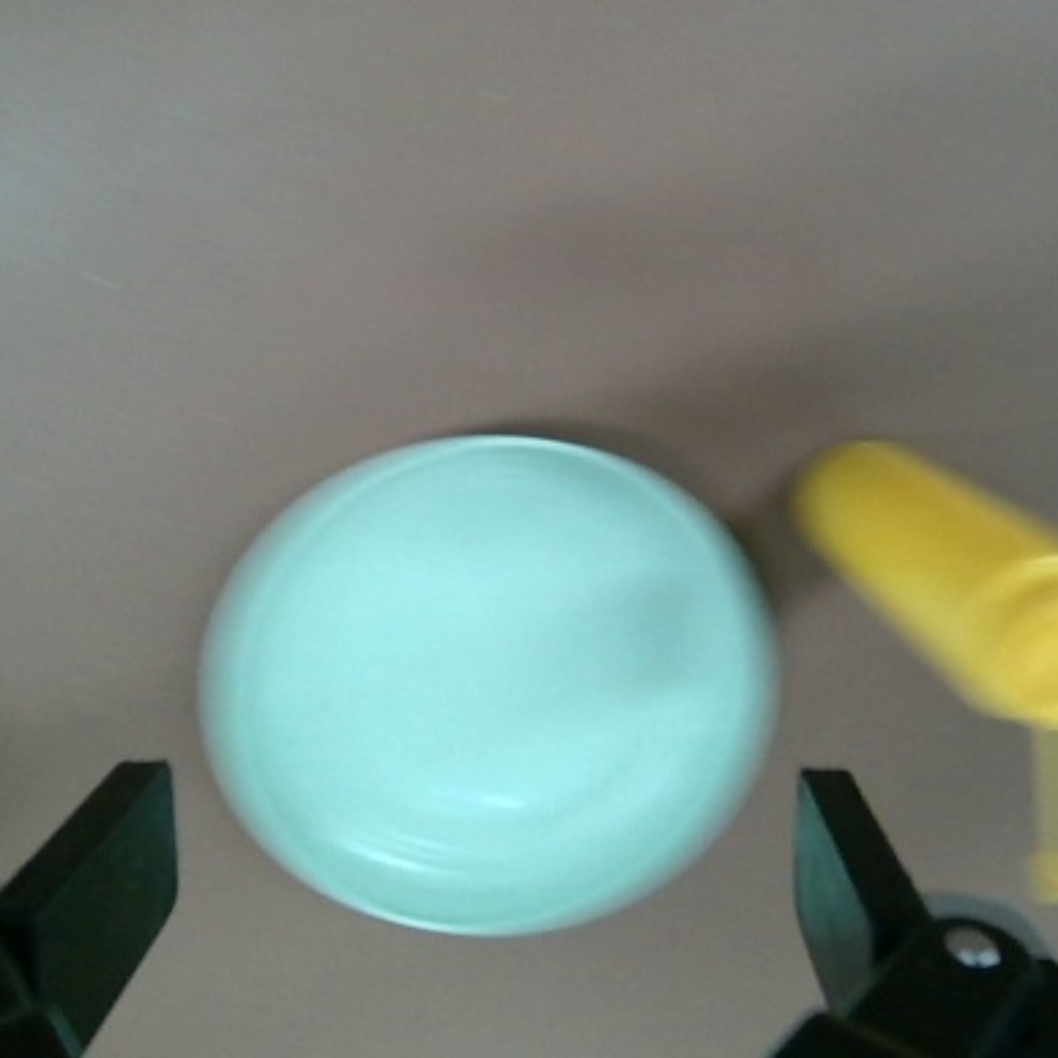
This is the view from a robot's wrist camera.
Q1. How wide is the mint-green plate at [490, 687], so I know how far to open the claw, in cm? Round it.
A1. roughly 22 cm

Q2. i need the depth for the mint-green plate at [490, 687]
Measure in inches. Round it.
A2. Its depth is about 16 in.

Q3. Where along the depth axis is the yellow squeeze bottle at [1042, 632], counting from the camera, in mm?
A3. 265 mm, roughly.

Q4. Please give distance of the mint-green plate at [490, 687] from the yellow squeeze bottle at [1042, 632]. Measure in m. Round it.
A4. Roughly 0.21 m.

